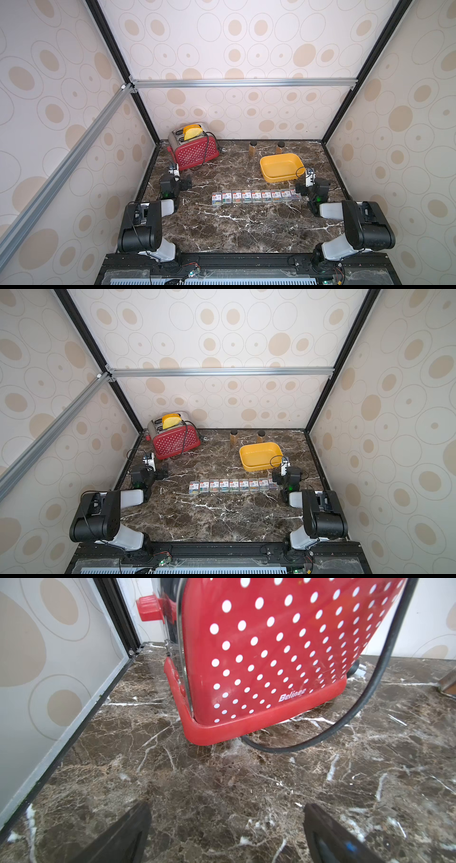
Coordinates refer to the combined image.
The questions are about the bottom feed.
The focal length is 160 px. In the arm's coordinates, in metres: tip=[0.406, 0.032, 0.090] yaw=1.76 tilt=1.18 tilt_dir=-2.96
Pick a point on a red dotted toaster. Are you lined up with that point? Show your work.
Red dotted toaster: at (259, 659)
Spot straight below the gripper: (224, 833)
Error right in the image ≈ 0.029 m
Error up in the image ≈ 0.107 m
Image right, in the arm's axes = (cos(yaw), sin(yaw)) = (cos(1.76), sin(1.76)) = (-0.188, 0.982)
Image up, in the arm's axes = (-sin(yaw), cos(yaw)) = (-0.982, -0.188)
Move = error right × image right + error up × image up = 0.029 × (-0.188, 0.982) + 0.107 × (-0.982, -0.188) = (-0.111, 0.008) m
New position = tip + move = (0.406, 0.032) + (-0.111, 0.008) = (0.295, 0.040) m
Distance to move = √((-0.111)² + 0.008²) = 0.111 m
Lined up (within 0.02 m)? 0.111 ≥ 0.02, so no
